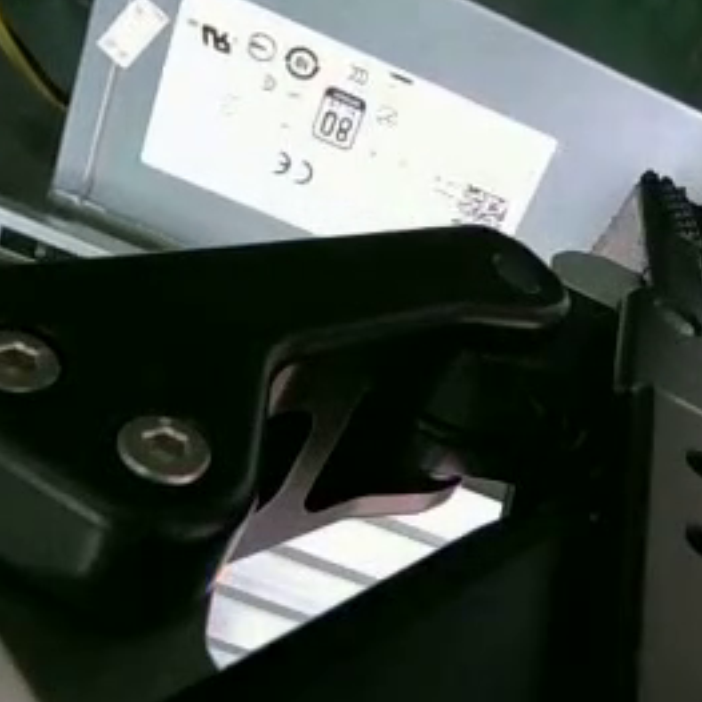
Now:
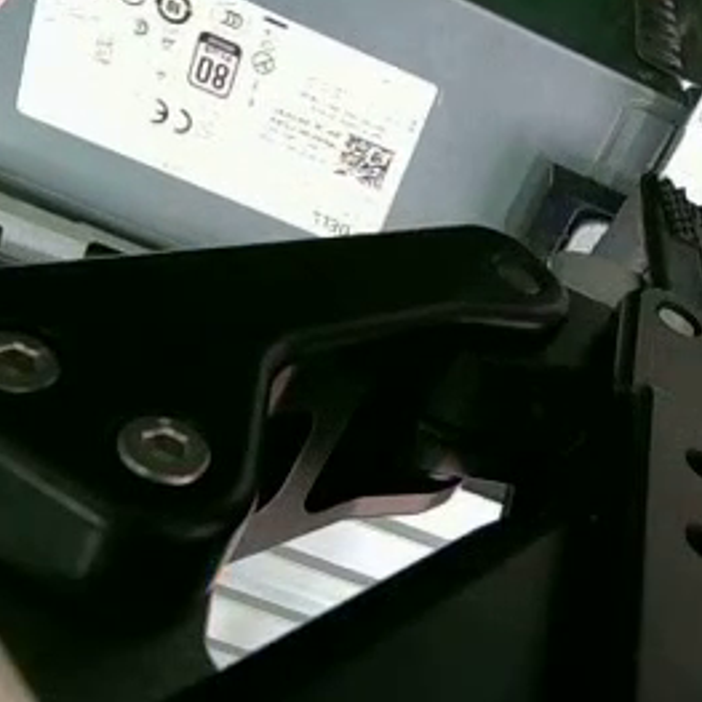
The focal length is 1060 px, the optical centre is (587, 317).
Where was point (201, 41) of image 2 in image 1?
[327, 96]
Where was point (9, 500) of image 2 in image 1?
on the gripper
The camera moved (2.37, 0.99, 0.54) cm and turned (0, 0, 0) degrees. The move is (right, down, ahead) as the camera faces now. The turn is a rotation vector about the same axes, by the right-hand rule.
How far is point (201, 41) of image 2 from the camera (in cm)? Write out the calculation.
In image 1: (327, 96)
Lens distortion: small
Corrected for the turn = (327, 96) rotated by (0, 0, 0) degrees = (327, 96)
Parallax in x = 327 - 201 = 126 px
Pixels from centre = 327 - 587 = -260 px
Depth = (focal length × move right - pixels from centre × move ahead) / parallax = (1060 × 2.37 - (-260) × 0.54) / 126 = (2512.2 - (-140.4)) / 126 = 2652.6 / 126 = 21.1 cm
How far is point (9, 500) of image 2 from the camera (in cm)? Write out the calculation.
In image 1: it moves with the camera, so can't triangulate
Depth by eye ≈ 7.0 cm
